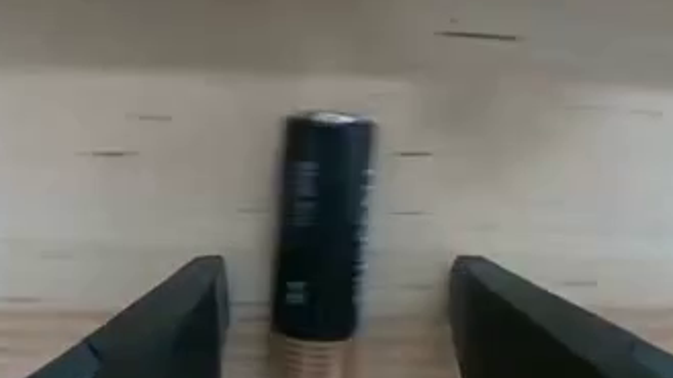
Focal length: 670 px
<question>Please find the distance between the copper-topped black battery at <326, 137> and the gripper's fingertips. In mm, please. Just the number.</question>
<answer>28</answer>
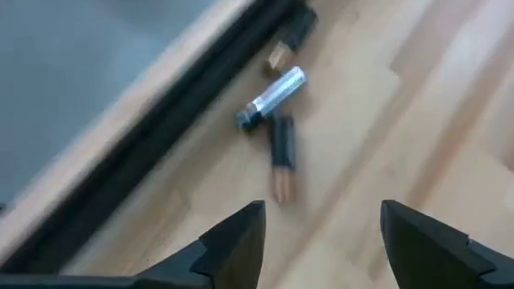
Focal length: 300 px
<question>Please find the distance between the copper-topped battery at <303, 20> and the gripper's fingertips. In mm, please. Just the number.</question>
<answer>133</answer>
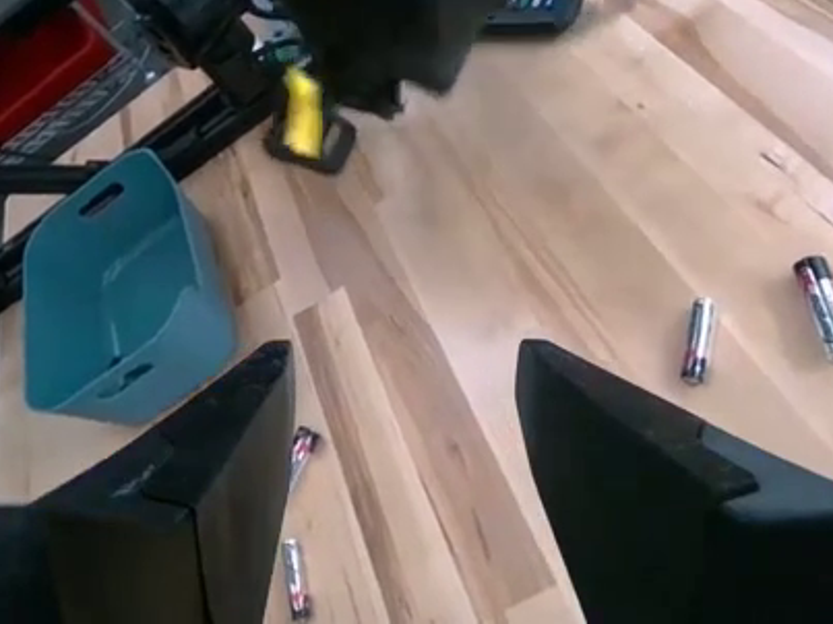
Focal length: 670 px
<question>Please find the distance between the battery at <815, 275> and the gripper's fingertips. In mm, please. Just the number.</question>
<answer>299</answer>
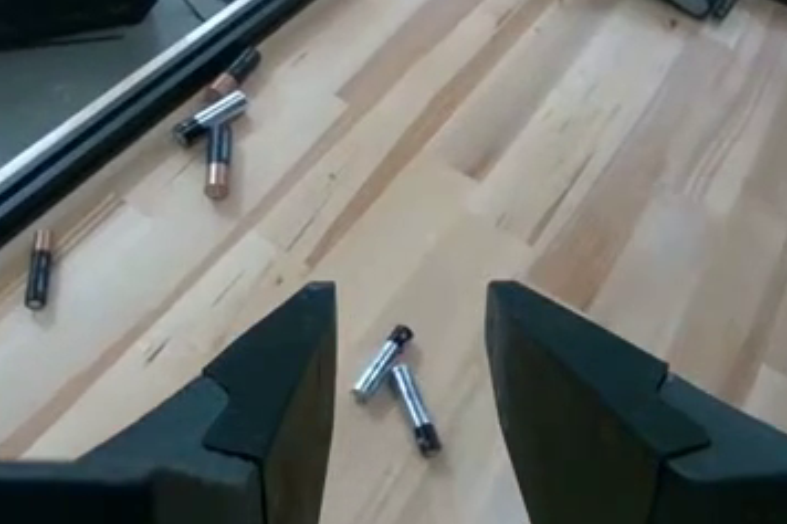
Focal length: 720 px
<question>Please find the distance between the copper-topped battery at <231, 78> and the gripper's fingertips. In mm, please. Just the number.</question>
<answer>376</answer>
